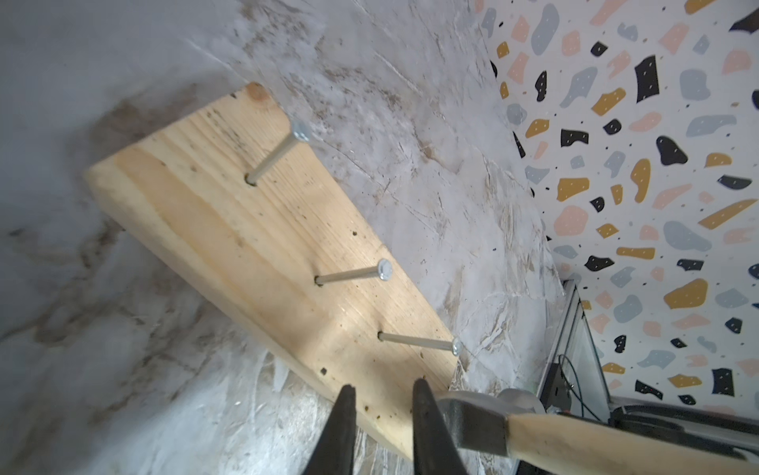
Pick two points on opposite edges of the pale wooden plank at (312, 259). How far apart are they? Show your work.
Physical size ≈ 19.7 cm
Edges: (160, 129), (451, 379)
Size in the image = √((451 − 160)² + (379 − 129)²) = 384 px
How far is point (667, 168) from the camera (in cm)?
41.1
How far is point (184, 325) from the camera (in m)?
0.122
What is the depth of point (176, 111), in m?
0.133
